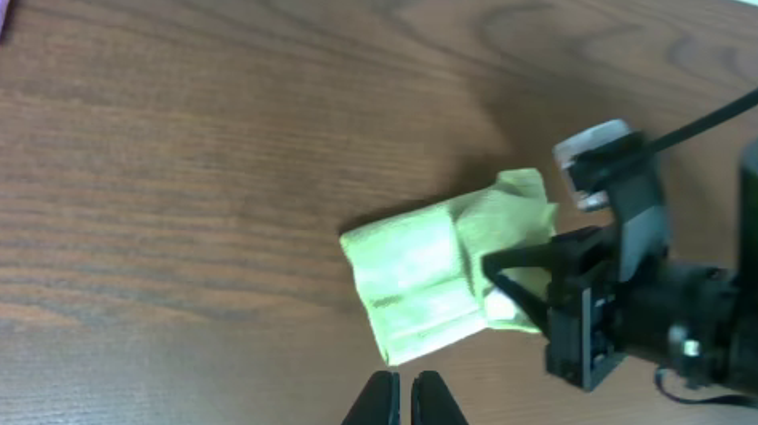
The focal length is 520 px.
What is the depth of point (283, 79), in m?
0.392
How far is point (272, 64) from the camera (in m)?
0.390
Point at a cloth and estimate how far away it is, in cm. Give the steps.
Location: (432, 299)
Edge pixels: (439, 203), (486, 327)
Size in the image = √((486 − 439)² + (327 − 203)²) = 133 px
Actual size ≈ 10.5 cm
Distance from the camera = focal length × actual size ÷ size in the image = 520 × 10.5 ÷ 133 = 41.1 cm
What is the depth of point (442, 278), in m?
0.402
